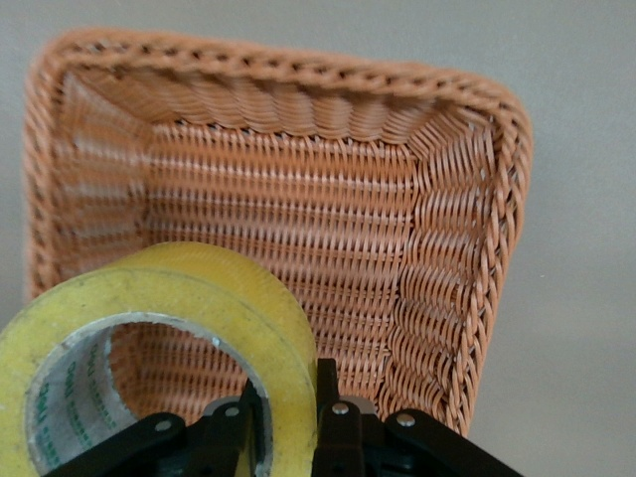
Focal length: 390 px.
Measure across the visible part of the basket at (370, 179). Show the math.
Physical size: about 24.4 cm
Edge pixels: (25, 153), (508, 263)
Apparent size = sqrt((508 - 25)^2 + (263 - 153)^2) = 495 px
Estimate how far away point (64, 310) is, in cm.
10.7
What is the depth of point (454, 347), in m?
0.205
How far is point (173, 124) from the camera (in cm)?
23.6
